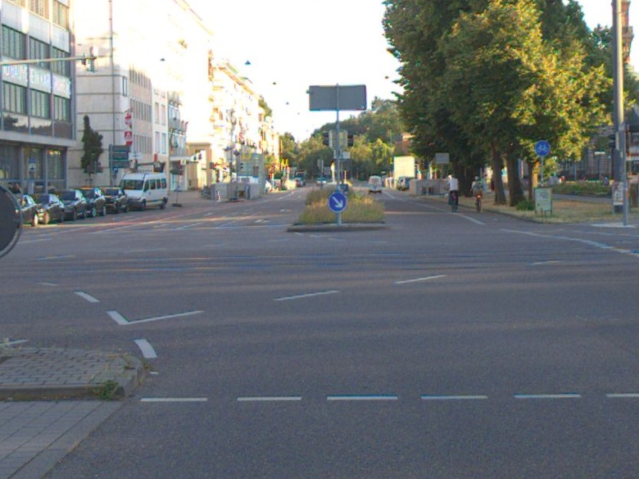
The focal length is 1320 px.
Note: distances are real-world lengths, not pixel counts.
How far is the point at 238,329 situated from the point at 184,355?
1.98m

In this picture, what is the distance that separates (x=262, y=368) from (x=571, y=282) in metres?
8.77

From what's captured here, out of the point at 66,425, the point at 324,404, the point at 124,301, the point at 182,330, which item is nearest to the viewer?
the point at 66,425

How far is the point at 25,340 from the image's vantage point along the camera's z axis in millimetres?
13958

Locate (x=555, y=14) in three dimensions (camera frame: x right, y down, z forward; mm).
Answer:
(12173, -11085, 67530)

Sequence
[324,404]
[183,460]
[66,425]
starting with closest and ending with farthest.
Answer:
1. [183,460]
2. [66,425]
3. [324,404]

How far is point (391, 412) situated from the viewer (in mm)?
9247

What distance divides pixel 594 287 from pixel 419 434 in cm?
1052

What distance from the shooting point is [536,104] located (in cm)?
6012

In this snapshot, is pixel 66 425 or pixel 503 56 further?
pixel 503 56

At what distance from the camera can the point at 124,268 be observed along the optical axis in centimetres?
2443

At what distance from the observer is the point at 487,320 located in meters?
15.1

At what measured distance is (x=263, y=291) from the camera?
18.5 meters

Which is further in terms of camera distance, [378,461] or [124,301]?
[124,301]

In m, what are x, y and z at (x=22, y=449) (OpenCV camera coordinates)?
(-1.74, 1.17, 7.90)

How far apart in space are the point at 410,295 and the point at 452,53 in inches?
1834

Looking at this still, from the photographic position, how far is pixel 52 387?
993cm

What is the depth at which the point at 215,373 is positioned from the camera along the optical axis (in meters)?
11.1

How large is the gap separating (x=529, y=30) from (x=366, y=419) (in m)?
49.8

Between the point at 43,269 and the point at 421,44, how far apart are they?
51300 millimetres

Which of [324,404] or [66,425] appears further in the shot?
[324,404]

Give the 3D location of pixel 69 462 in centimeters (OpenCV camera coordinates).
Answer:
(-143, 121, 768)

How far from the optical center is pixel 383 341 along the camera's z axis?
13.2m
